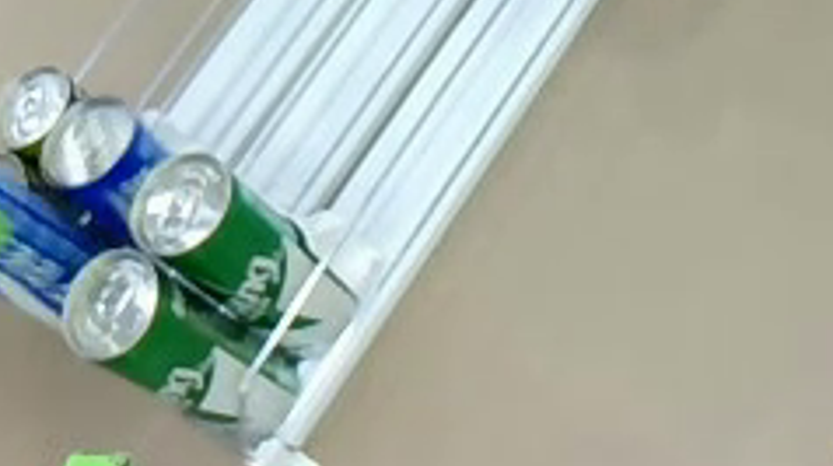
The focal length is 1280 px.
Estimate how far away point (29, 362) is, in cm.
71.6
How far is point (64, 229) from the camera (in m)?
0.583
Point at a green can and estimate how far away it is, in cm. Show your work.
Location: (194, 215)
Edge pixels: (212, 297), (276, 214)
Apparent span = √((276 − 212)² + (297 − 214)²) = 105 px
Real span ≈ 4.8 cm
Depth = focal length × real span ÷ apparent span = 1280 × 4.8 ÷ 105 = 58.5 cm
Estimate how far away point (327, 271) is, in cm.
62.9
